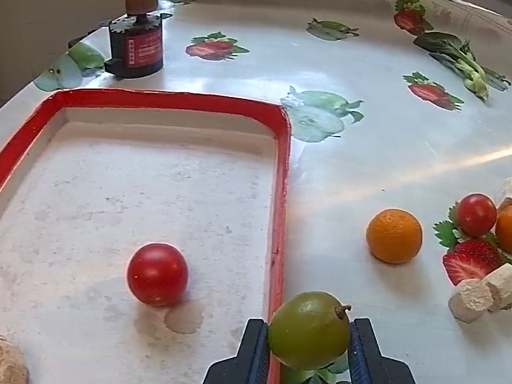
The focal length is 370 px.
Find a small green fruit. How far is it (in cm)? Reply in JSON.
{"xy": [310, 327], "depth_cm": 11.4}
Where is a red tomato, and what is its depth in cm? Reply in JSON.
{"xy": [159, 269], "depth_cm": 17.1}
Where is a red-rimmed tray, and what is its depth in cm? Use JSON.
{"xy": [159, 157], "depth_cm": 25.8}
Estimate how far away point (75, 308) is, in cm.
17.3
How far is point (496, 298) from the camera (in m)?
0.212
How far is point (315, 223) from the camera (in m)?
0.247
